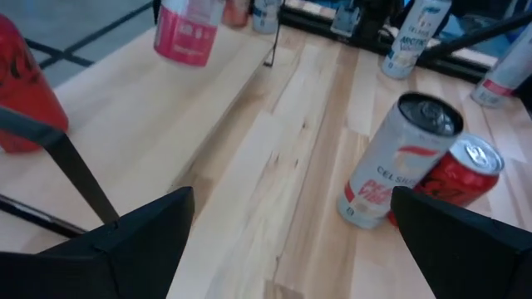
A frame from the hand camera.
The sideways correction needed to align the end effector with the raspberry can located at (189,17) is 4 in to the left.
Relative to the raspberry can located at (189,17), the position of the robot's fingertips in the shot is lower.
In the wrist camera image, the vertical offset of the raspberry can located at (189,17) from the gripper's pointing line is 4 in up.
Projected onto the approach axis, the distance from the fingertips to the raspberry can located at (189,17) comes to 9 in.
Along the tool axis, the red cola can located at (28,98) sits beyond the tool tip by 5 in.
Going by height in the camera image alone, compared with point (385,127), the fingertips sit lower.
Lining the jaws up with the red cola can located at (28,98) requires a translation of 9 in to the left and 1 in up.
